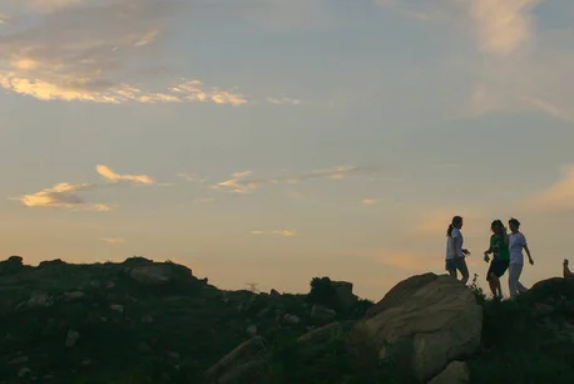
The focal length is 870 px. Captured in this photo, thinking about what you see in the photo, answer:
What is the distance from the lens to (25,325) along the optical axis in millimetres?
30982

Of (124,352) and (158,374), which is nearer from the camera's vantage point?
(158,374)

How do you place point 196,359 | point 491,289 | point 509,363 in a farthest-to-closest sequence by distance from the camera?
point 196,359
point 491,289
point 509,363

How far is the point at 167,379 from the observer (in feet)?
70.1

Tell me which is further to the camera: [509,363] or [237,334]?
[237,334]

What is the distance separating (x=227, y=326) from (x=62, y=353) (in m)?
6.46

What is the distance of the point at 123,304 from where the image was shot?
3418 centimetres

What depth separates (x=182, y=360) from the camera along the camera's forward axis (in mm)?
28380

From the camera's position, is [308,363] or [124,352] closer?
[308,363]

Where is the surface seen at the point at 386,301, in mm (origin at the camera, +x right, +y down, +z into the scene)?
(2355, 2592, 20622)

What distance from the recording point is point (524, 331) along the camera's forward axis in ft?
61.5

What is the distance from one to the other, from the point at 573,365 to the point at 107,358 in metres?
16.7

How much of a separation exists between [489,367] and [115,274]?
987 inches

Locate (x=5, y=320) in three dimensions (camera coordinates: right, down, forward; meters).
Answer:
(-10.10, 4.61, 31.81)

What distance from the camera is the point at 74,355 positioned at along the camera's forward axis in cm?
2894

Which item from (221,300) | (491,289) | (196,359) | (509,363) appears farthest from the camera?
(221,300)

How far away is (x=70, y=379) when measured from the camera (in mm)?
26991

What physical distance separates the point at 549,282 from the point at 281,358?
7128mm

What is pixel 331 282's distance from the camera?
3694 cm

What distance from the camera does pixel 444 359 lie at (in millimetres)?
17060

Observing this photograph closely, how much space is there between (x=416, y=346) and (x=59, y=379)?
13824 millimetres

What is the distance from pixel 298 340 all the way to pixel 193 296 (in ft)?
57.2

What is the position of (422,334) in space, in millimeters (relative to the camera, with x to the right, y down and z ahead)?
(2717, 2843, 17424)
